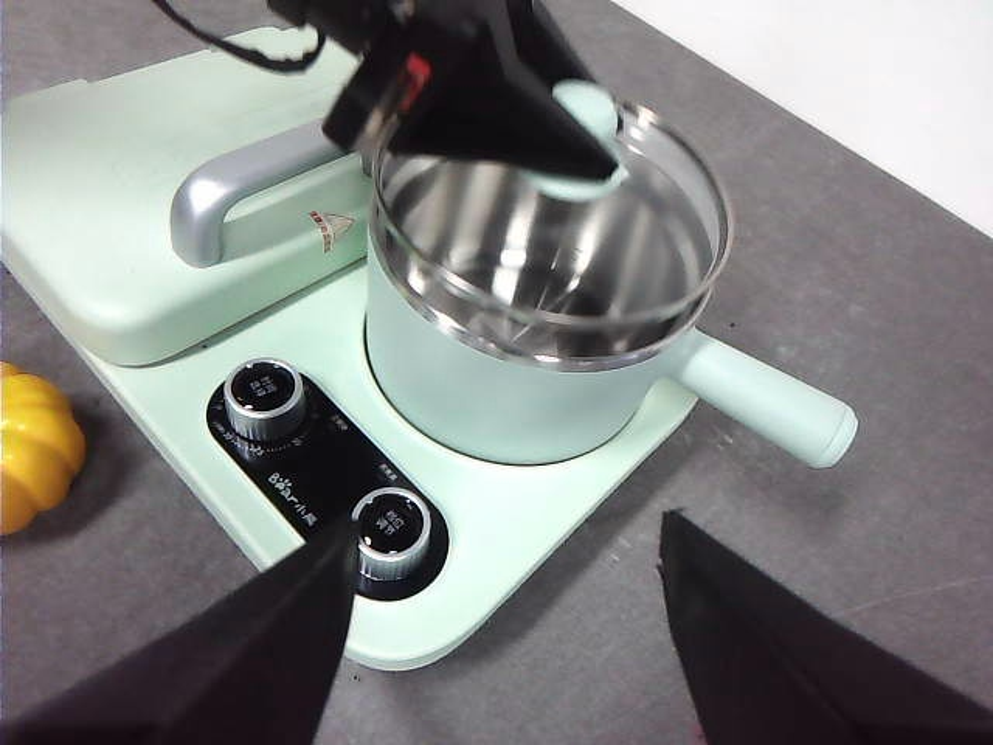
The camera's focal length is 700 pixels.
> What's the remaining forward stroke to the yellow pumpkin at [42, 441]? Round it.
Still 17 cm.
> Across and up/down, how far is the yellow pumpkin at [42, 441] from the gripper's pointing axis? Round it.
You'd move 21 cm to the left and 7 cm down.
